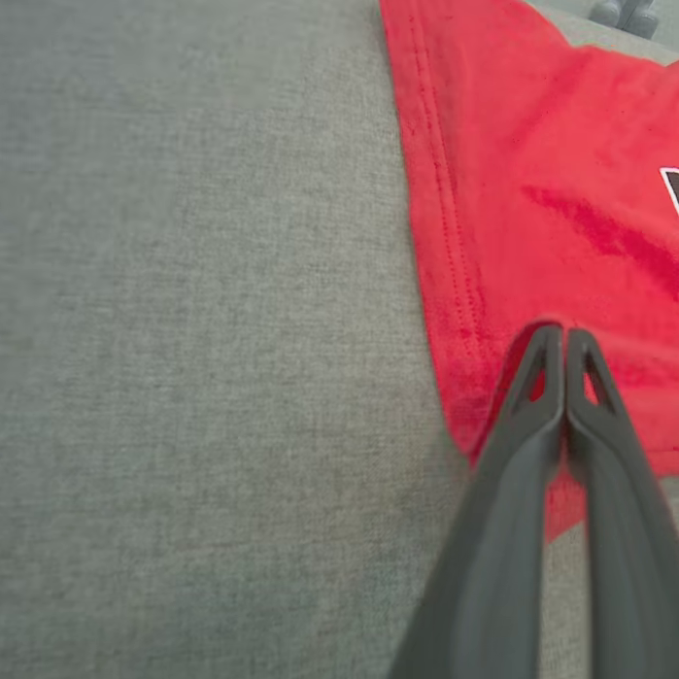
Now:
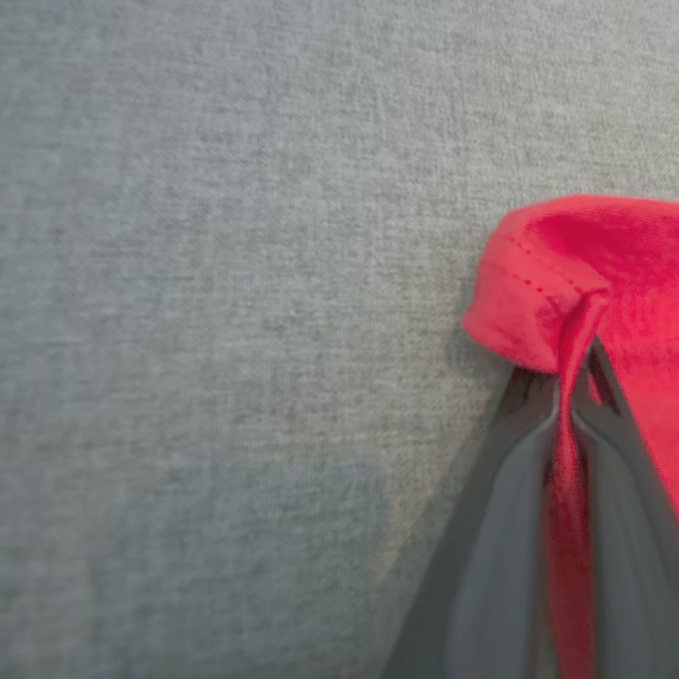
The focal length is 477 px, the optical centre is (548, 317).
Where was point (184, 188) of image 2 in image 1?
[264, 130]
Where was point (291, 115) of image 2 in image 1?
[318, 101]
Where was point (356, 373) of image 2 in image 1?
[347, 218]
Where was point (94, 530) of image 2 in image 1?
[222, 263]
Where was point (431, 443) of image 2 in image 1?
[383, 253]
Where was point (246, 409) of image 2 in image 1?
[293, 225]
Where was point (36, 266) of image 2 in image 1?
[194, 155]
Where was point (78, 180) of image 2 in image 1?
[212, 120]
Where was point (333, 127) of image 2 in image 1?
[340, 109]
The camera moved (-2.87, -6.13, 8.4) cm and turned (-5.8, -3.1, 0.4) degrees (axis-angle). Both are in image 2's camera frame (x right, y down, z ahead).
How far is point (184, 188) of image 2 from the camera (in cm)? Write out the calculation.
In image 1: (264, 130)
Lens distortion: too large to triangulate
Depth by eye ~ 8.4 cm
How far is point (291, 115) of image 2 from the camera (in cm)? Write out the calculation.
In image 1: (318, 101)
Lens distortion: small
With the camera's turn undone = (318, 101) rotated by (5.8, 3.1, -0.4) degrees = (336, 48)
Disparity in y = 48 - 115 = -67 px
Pixels from centre = 48 - 317 = -269 px
Depth = (focal length * move down - pixels from centre * move ahead) / disparity = (477 * (-6.13) - (-269) * 8.4) / (-67) = (-2924.01 - (-2259.6)) / (-67) = -664.41 / (-67) = 9.9 cm
